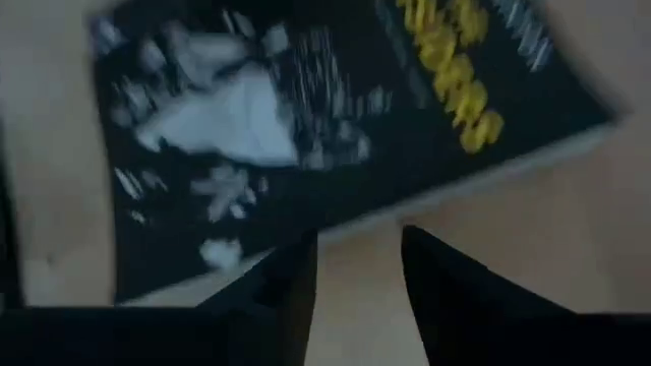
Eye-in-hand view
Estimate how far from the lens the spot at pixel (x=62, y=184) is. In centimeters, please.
Around 20 centimeters.
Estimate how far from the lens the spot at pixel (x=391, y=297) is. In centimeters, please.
Around 16 centimeters.
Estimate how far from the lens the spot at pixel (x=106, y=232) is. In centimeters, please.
Around 19 centimeters.
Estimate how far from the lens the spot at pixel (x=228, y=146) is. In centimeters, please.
Around 15 centimeters.
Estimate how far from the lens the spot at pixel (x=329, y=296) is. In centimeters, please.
Around 17 centimeters.
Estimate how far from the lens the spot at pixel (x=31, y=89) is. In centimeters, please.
Around 21 centimeters.
